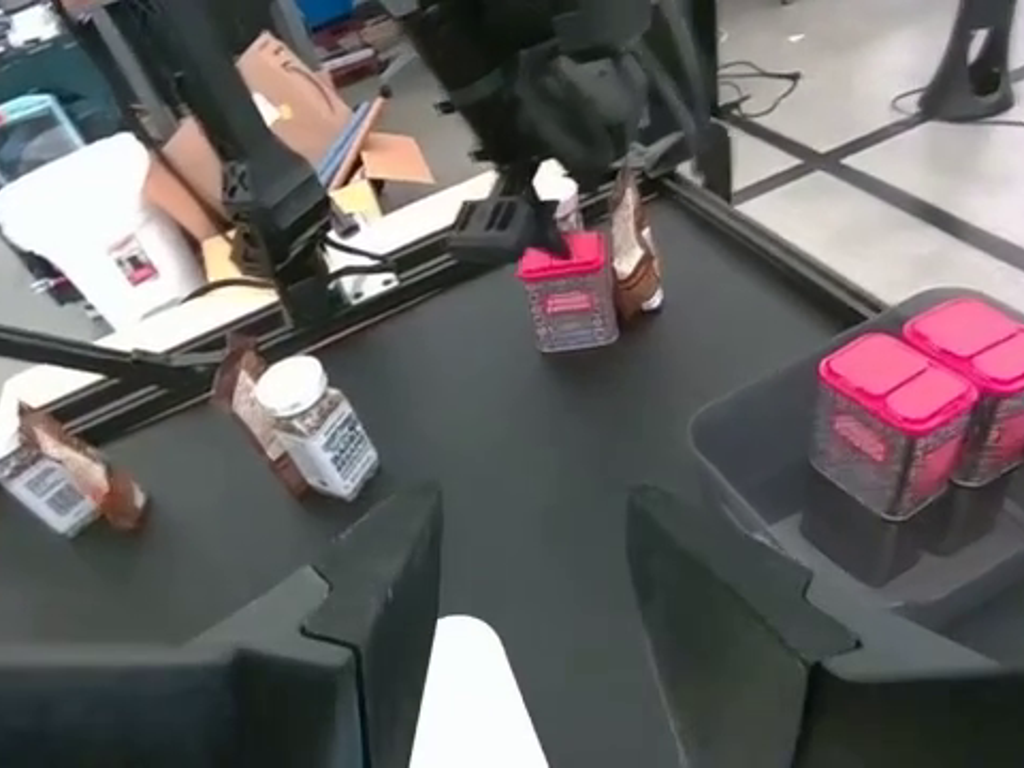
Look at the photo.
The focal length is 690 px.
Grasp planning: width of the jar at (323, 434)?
0.051 meters
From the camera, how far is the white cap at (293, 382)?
0.459 meters
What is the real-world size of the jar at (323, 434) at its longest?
0.110 meters
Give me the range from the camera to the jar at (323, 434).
0.467 meters
